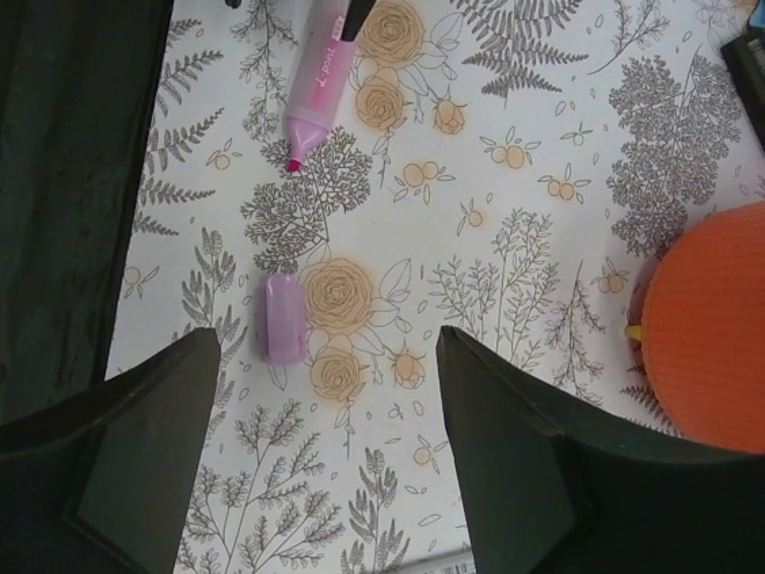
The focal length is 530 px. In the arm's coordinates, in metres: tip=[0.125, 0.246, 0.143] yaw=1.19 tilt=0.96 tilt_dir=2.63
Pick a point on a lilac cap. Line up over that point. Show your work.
Lilac cap: at (284, 293)
Going straight down, the gripper lands at: (289, 328)
Error right in the image ≈ -0.002 m
Error up in the image ≈ 0.016 m
Image right, in the arm's axes = (cos(yaw), sin(yaw)) = (cos(1.19), sin(1.19)) = (0.372, 0.928)
Image up, in the arm's axes = (-sin(yaw), cos(yaw)) = (-0.928, 0.372)
Move = error right × image right + error up × image up = -0.002 × (0.372, 0.928) + 0.016 × (-0.928, 0.372) = (-0.016, 0.004) m
Target = tip + move = (0.125, 0.246) + (-0.016, 0.004) = (0.109, 0.250) m
Length of the move = √((-0.016)² + 0.004²) = 0.016 m
Lined up already (within 0.02 m)? 0.016 < 0.02, so yes
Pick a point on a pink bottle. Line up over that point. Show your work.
Pink bottle: at (326, 63)
Going straight down, the gripper lands at: (289, 328)
Error right in the image ≈ 0.019 m
Error up in the image ≈ 0.135 m
Image right, in the arm's axes = (cos(yaw), sin(yaw)) = (cos(1.19), sin(1.19)) = (0.372, 0.928)
Image up, in the arm's axes = (-sin(yaw), cos(yaw)) = (-0.928, 0.372)
Move = error right × image right + error up × image up = 0.019 × (0.372, 0.928) + 0.135 × (-0.928, 0.372) = (-0.118, 0.068) m
Target = tip + move = (0.125, 0.246) + (-0.118, 0.068) = (0.007, 0.314) m
Length of the move = √((-0.118)² + 0.068²) = 0.136 m
Lined up already (within 0.02 m)? 0.136 ≥ 0.02, so no
